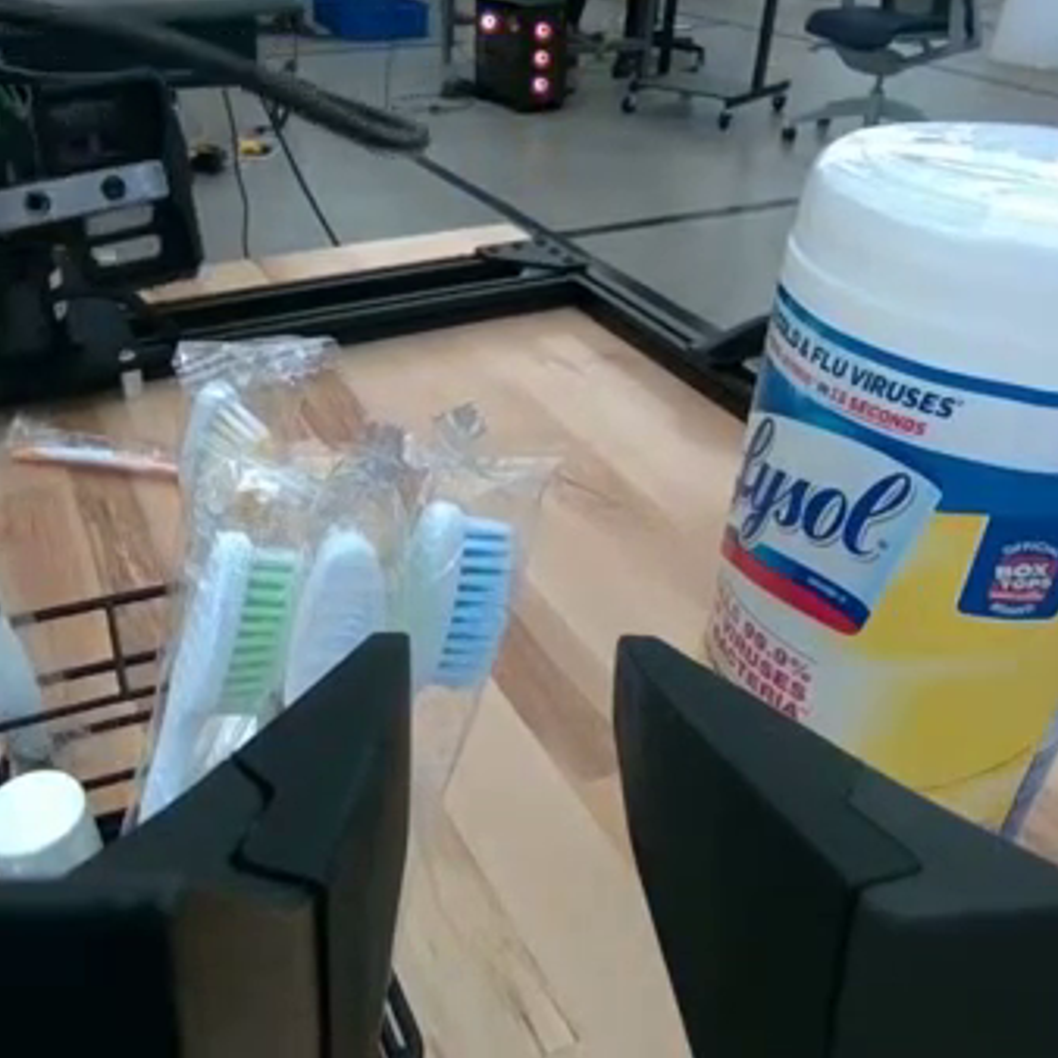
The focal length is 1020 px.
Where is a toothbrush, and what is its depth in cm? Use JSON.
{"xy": [455, 561], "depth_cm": 15.5}
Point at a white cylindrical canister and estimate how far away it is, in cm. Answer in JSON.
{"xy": [1037, 273], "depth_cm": 20.5}
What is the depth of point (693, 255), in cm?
332.2
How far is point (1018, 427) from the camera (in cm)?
21.8
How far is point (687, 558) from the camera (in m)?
0.47
